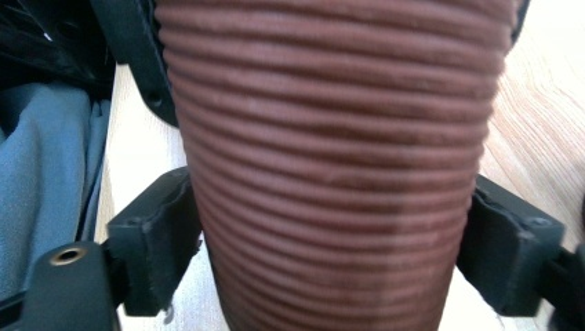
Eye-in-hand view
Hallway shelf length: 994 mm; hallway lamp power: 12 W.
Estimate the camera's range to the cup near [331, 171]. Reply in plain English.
The estimated depth of the cup near [331, 171] from the camera is 4.9 centimetres.

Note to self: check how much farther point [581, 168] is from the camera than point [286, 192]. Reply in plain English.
How much farther point [581, 168] is than point [286, 192] from the camera: 11.4 centimetres.

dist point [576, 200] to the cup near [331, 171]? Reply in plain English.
The estimated distance from the cup near [331, 171] to point [576, 200] is 18.3 centimetres.

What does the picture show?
A ribbed brown object, tapering towards the bottom, sits between dark gripper fingers above a light wood-grain surface, with blue-grey fabric at the left.

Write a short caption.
Ribbed brown cup-like object between gripper fingers

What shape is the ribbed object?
It is rounded and tapers towards the bottom, like a cup.

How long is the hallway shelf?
The hallway shelf is 994 mm long.

